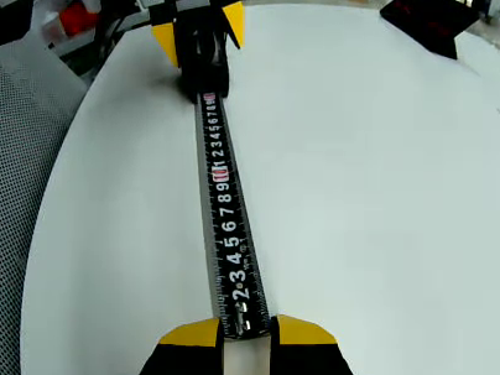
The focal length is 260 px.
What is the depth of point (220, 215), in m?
0.154
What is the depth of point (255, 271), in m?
0.132
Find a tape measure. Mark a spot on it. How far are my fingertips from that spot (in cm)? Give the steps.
Where the fingertips would meet: at (256, 308), depth ≈ 12.5 cm
Tape measure: at (243, 312), depth ≈ 11.6 cm
Ahead = object depth - fingertip depth = 11.6 - 12.5 = -0.9 cm
Right of the fingertips ≈ -0.7 cm
Down from the fingertips ≈ -0.2 cm
Distance = √(ahead² + right² + down²) = √((-0.9)² + (-0.7)² + (-0.2)²) = 1.2 cm
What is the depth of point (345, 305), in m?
0.126
